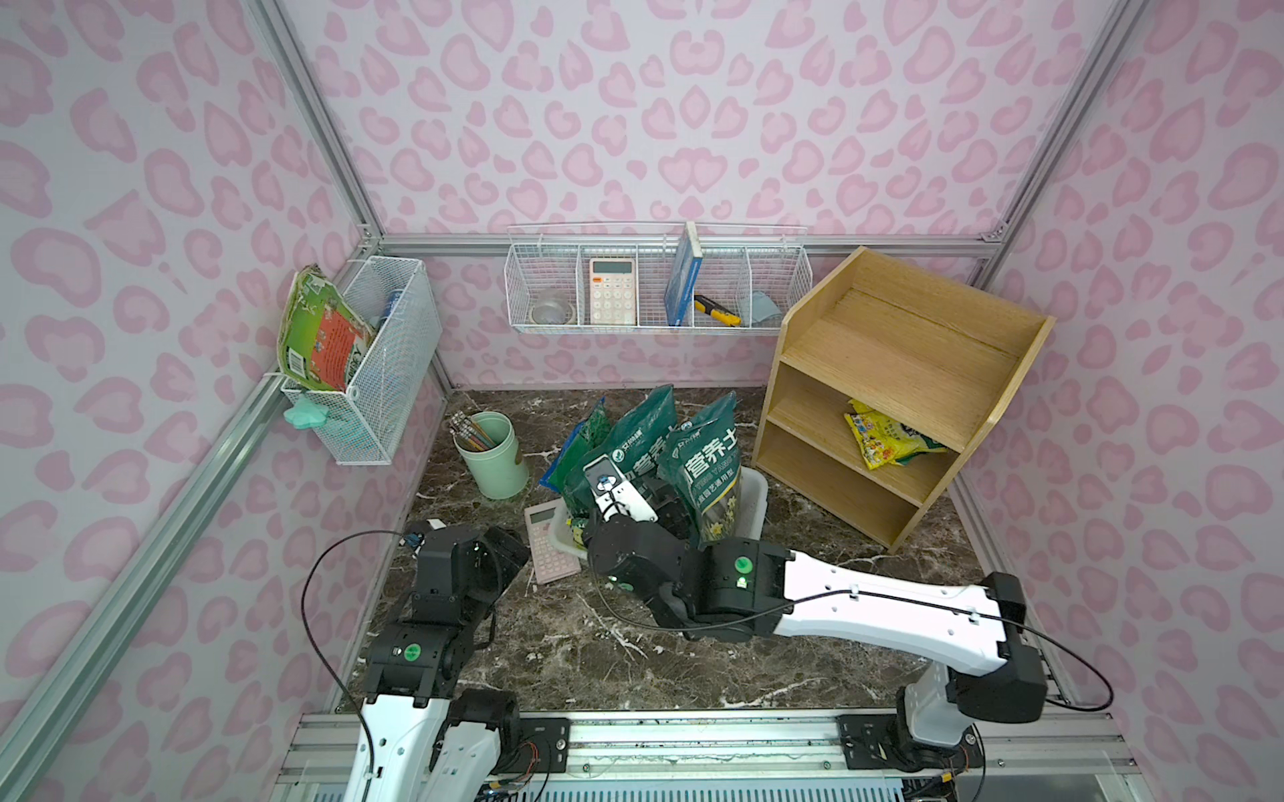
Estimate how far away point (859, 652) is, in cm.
83.5
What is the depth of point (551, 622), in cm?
87.2
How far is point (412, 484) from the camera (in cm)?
111.9
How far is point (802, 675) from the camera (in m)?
0.815
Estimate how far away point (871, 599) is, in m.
0.422
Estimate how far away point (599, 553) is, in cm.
44.5
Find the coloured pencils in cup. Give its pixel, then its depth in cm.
(471, 436), 93.3 cm
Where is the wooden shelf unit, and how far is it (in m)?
(887, 377), 0.795 m
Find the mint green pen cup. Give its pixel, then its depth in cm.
(499, 471), 98.0 cm
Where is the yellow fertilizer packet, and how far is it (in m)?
(883, 440), 0.864 m
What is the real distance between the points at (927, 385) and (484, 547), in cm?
69.5
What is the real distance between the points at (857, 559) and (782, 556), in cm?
57.7
